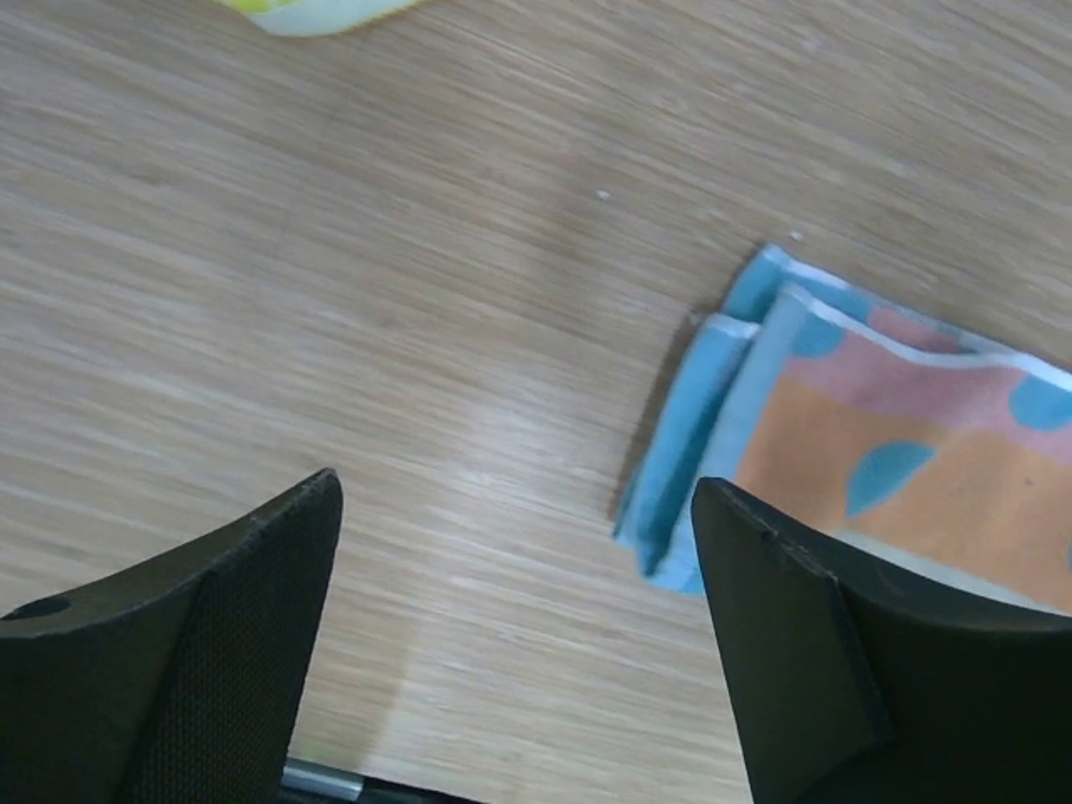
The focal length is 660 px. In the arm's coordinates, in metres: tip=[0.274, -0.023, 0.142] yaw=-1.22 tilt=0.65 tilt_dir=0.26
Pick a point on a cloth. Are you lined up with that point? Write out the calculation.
Cloth: at (895, 427)
Spot straight below the gripper: (504, 378)
Gap right in the image ≈ 0.164 m
Gap up in the image ≈ -0.021 m
Image right, in the arm's axes = (cos(yaw), sin(yaw)) = (cos(-1.22), sin(-1.22)) = (0.344, -0.939)
Image up, in the arm's axes = (-sin(yaw), cos(yaw)) = (0.939, 0.344)
Move = gap right * image right + gap up * image up = 0.164 * (0.344, -0.939) + (-0.021) * (0.939, 0.344) = (0.037, -0.161) m
Goal = tip + move = (0.274, -0.023) + (0.037, -0.161) = (0.311, -0.184) m
Distance to move = sqrt(0.037^2 + (-0.161)^2) = 0.165 m
Lined up (within 0.02 m)? 0.165 >= 0.02, so no
